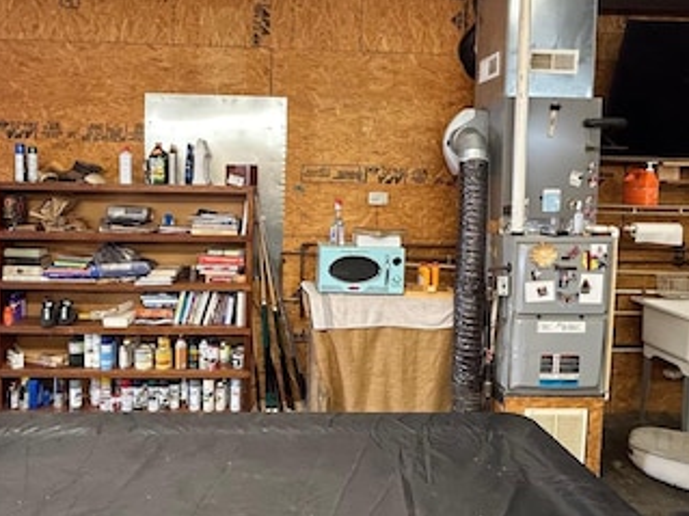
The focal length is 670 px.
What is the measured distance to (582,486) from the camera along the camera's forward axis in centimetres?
172

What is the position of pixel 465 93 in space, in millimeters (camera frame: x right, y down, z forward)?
(779, -1078, 4404)

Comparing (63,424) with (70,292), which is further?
(70,292)

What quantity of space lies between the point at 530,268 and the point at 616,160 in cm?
140

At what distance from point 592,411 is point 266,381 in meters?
1.92

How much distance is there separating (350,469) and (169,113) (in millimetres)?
2991

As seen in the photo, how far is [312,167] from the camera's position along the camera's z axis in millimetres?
4349

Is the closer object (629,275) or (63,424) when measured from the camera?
(63,424)

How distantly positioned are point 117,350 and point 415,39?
2.70 m

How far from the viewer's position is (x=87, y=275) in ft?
12.6

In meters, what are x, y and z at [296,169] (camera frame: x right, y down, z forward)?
(-0.32, -0.58, 4.34)

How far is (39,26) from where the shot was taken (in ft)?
13.2

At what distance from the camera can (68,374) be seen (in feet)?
12.8

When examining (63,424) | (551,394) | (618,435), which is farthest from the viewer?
(618,435)

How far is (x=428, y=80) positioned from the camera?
14.4 ft

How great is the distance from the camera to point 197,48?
4.16 metres

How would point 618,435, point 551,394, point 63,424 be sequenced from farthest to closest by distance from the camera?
point 618,435 → point 551,394 → point 63,424

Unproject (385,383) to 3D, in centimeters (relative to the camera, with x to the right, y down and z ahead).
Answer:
(23, 72, 396)

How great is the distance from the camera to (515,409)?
12.2ft

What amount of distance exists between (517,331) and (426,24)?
204 centimetres

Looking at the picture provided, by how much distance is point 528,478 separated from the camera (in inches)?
71.4

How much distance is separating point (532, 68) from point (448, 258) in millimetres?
1364

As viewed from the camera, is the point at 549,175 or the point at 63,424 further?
the point at 549,175
